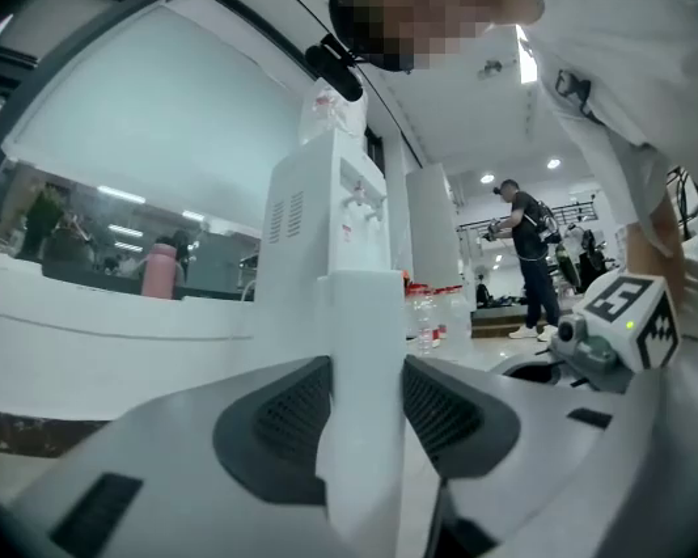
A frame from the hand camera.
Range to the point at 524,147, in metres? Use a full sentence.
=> From the viewpoint of this photo, the point at 524,147 is 2.182 m away.
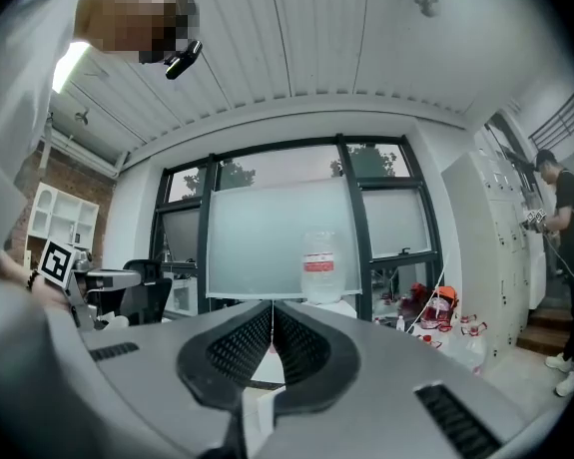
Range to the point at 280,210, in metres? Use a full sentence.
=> From the viewpoint of this photo, the point at 280,210 is 1.634 m away.
